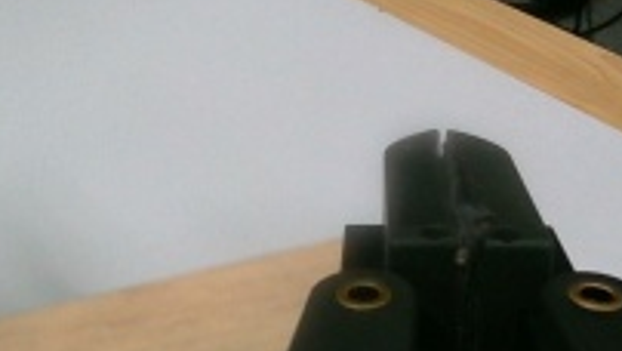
camera depth of the spot at pixel (x=555, y=13) ... 61 inches
camera depth of the spot at pixel (x=87, y=72) ... 15 inches
camera depth of the spot at pixel (x=617, y=35) ... 58 inches
camera depth of the spot at pixel (x=349, y=309) ... 3 inches
camera depth of the spot at pixel (x=177, y=180) ... 13 inches
